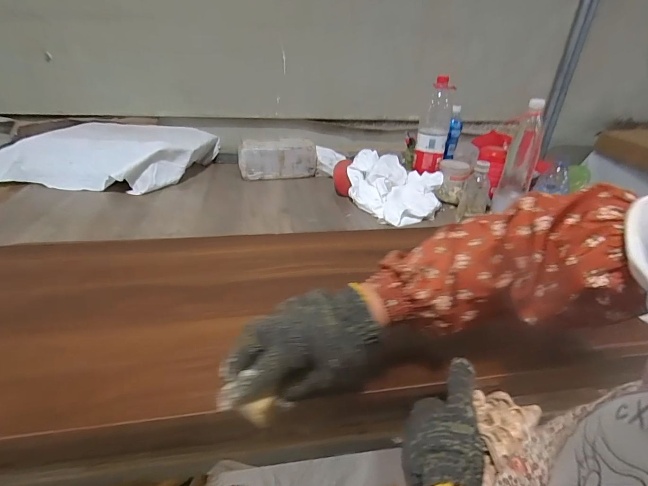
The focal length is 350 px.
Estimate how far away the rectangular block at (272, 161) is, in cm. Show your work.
Endpoints: (238, 160), (317, 157)
Physical size ≈ 25.1 cm
Size in the image = sqrt((317 - 238)^2 + (160 - 157)^2) = 79 px
Depth = focal length * physical size / size in the image = 350 * 25.1 / 79 = 111.2 cm
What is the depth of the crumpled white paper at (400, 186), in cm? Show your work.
Endpoints: (347, 171), (441, 205)
Physical size ≈ 27.0 cm
Size in the image = sqrt((441 - 347)^2 + (205 - 171)^2) = 100 px
Depth = focal length * physical size / size in the image = 350 * 27.0 / 100 = 94.5 cm
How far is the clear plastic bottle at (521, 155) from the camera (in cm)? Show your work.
Endpoints: (541, 98), (504, 209)
Physical size ≈ 29.4 cm
Size in the image = sqrt((541 - 504)^2 + (209 - 98)^2) = 117 px
Depth = focal length * physical size / size in the image = 350 * 29.4 / 117 = 87.9 cm
